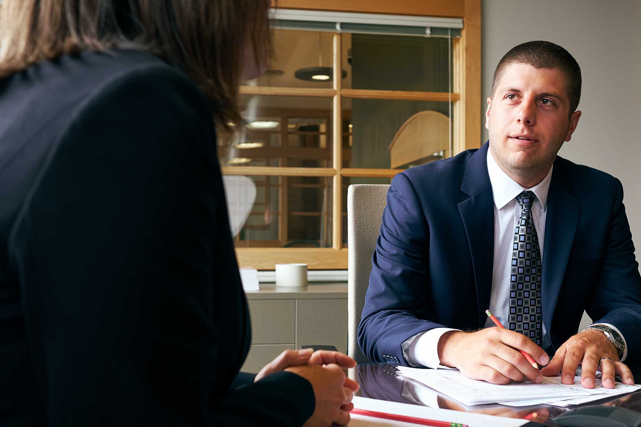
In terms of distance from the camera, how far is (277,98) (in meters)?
3.35

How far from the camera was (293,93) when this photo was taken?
3336 millimetres

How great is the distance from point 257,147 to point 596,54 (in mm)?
1976

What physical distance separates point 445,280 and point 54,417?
120 cm

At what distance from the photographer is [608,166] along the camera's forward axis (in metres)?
3.49

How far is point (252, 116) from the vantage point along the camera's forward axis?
132 inches

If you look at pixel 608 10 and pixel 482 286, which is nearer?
pixel 482 286

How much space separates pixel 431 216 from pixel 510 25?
226cm

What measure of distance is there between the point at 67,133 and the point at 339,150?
292 cm

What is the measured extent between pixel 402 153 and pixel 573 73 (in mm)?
1794

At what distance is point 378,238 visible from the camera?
1706mm

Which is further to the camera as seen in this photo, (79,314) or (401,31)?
(401,31)

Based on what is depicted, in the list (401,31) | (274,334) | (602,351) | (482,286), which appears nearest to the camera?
(602,351)

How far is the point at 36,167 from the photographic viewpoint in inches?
18.9

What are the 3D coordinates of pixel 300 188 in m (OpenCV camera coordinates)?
(-0.11, -0.14, 3.37)

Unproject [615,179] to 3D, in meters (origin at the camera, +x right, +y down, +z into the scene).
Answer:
(0.83, -0.10, 1.75)

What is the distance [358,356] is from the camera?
1676 mm

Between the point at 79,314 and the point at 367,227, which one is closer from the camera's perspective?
the point at 79,314

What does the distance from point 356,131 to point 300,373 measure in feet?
9.03

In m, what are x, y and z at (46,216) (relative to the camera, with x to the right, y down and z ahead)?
(-0.20, 0.00, 0.46)

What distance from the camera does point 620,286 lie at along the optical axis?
1.59m

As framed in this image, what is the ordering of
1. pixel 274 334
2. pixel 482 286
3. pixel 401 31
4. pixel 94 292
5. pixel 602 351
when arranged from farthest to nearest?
pixel 401 31 → pixel 274 334 → pixel 482 286 → pixel 602 351 → pixel 94 292

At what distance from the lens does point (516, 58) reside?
1.67 m
